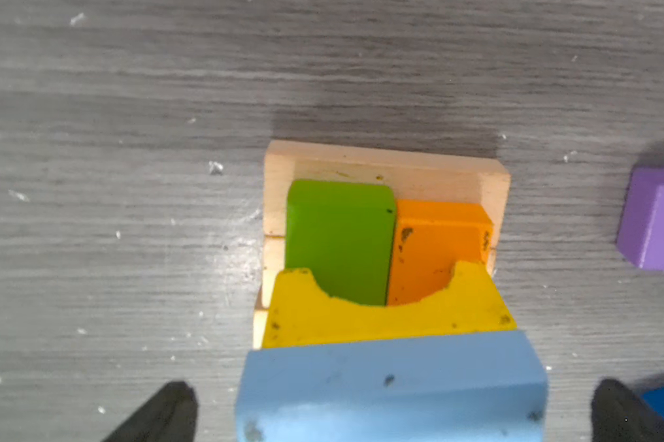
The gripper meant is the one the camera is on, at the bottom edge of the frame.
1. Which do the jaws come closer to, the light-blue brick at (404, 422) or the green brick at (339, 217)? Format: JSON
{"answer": "light-blue brick"}
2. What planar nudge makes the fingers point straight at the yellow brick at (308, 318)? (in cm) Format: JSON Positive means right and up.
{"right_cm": -1.7, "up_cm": 1.1}
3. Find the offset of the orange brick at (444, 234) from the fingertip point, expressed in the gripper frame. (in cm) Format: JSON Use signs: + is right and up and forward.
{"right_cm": 1.8, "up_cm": 1.5, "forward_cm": 3.9}
